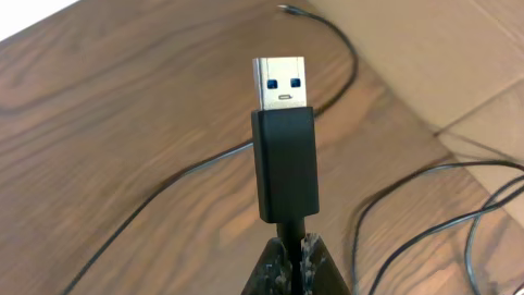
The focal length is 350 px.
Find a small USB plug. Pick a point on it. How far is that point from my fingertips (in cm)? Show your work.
Where the fingertips would meet: at (285, 273), depth ≈ 9.5 cm
Small USB plug: at (281, 78), depth ≈ 9.0 cm
Forward = object depth − fingertip depth = 9.0 − 9.5 = -0.5 cm
Right of the fingertips ≈ -0.1 cm
Down from the fingertips ≈ -5.1 cm
Total distance = √(forward² + right² + down²) = √((-0.5)² + (-0.1)² + (-5.1)²) = 5.1 cm
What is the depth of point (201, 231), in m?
0.37
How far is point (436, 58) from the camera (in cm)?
35.9
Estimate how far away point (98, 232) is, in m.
0.36
